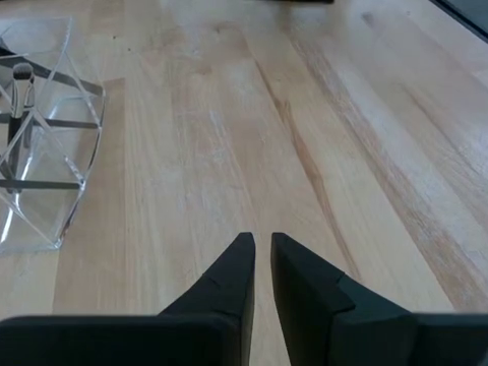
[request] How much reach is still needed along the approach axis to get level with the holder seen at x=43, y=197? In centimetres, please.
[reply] About 14.8 cm.
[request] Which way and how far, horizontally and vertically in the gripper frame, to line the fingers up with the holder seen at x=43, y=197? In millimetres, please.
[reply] It's 159 mm left and 43 mm down.
